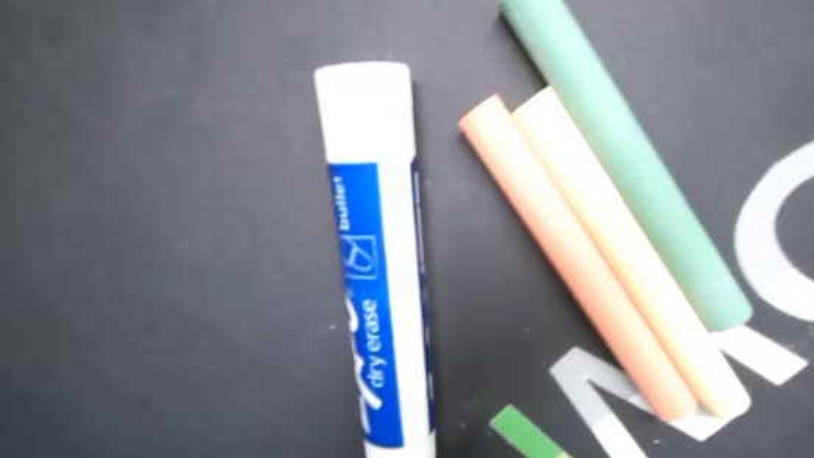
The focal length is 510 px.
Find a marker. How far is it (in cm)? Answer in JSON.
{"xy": [364, 97], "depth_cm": 9.3}
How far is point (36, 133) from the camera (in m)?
0.122
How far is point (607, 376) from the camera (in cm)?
12.3
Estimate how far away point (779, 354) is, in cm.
11.6
